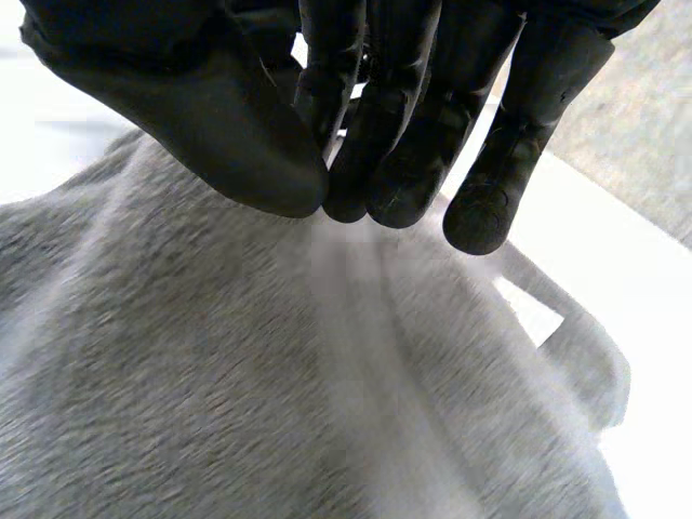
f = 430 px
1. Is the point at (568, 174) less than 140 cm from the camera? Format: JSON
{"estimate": true}
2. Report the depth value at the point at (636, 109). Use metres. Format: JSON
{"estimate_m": 0.620}
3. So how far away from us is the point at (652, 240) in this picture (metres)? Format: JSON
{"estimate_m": 0.551}
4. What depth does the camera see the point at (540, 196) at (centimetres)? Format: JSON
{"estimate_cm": 53.9}
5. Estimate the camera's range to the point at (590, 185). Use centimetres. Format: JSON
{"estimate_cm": 65.6}
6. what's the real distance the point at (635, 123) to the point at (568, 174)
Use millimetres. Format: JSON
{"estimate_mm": 112}
